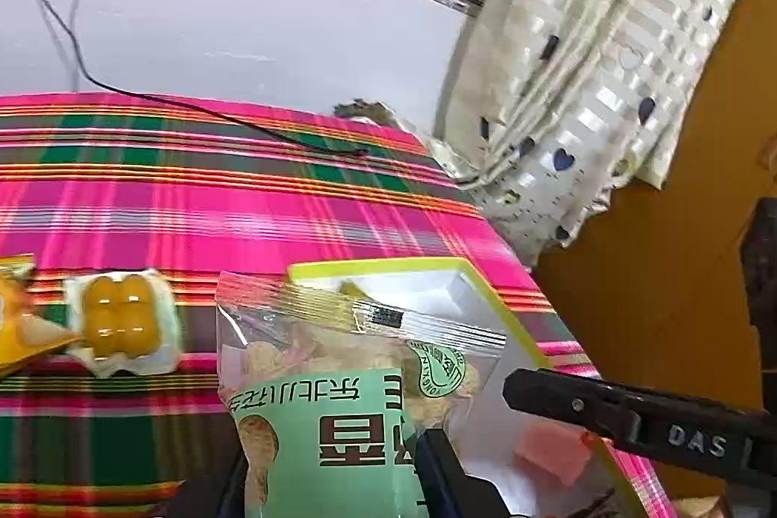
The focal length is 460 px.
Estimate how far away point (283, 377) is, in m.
0.105
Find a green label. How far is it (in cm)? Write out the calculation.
Location: (325, 441)
Endpoints: (249, 465), (410, 439)
Span in the image = sqrt((410 - 249)**2 + (465 - 439)**2) = 163 px
Real span ~ 3.6 cm
Depth = focal length * real span / span in the image = 460 * 3.6 / 163 = 10.2 cm
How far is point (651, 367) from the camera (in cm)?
81.8
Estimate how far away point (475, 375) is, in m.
0.130
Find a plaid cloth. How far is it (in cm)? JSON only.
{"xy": [37, 444], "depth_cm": 18.0}
